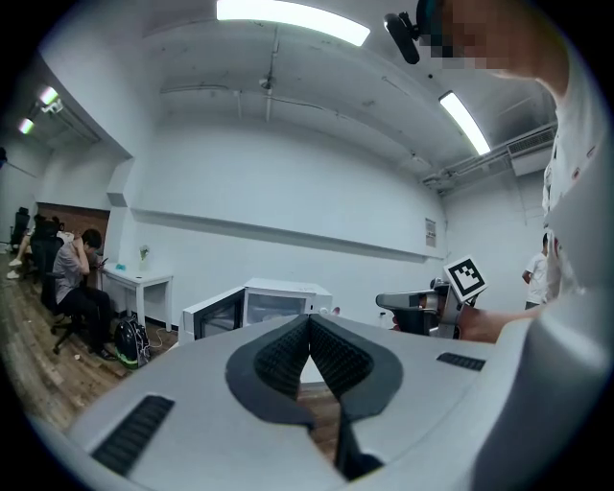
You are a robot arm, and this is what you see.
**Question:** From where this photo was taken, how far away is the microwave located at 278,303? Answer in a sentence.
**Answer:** The depth is 0.73m.

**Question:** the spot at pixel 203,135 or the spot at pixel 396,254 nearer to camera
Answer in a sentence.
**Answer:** I'd say the spot at pixel 203,135.

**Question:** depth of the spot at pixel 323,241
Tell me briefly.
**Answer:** Somewhere near 1.94m.

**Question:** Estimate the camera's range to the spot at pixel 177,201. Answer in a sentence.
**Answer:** I'd say 1.34m.

